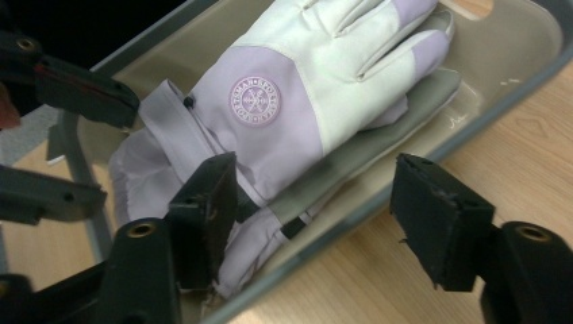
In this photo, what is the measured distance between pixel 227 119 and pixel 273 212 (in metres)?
0.068

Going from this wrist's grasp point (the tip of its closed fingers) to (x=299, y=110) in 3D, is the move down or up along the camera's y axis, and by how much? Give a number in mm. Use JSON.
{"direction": "up", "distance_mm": 37}

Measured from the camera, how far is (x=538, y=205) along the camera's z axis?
18.7cm

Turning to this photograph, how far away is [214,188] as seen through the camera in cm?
7.7

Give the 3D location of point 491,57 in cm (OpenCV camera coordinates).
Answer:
(13.5, -6.9, 19.2)

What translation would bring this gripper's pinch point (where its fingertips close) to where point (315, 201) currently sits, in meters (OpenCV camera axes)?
(0.011, 0.020, 0.081)

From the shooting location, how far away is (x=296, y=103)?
0.173 meters

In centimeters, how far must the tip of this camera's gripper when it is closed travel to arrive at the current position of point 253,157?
6.6

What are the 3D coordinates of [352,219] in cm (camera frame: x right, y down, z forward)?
(2.8, 2.5, 12.5)

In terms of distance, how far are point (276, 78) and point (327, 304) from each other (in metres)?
0.148

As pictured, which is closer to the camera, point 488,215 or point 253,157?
point 488,215

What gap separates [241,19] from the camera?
0.769ft

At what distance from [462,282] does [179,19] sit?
0.232m

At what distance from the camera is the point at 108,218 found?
6.66 inches

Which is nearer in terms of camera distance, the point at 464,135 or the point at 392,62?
the point at 464,135

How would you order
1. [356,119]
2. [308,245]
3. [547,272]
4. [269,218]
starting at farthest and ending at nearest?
[269,218] > [356,119] > [308,245] > [547,272]

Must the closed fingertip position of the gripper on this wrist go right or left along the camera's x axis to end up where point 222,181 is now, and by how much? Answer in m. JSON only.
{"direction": "left", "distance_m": 0.027}

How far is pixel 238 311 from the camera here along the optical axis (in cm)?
12.2

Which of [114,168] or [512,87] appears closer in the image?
[512,87]

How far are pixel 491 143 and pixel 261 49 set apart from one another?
17.3 cm

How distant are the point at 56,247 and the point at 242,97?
0.228 m

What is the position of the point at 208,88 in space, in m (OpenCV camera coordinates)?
(-0.047, -0.045, 0.180)

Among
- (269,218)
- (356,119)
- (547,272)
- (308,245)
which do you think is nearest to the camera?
(547,272)

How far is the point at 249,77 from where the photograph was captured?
171 mm

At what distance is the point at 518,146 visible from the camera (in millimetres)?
203

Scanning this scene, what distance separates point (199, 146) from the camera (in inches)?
6.81
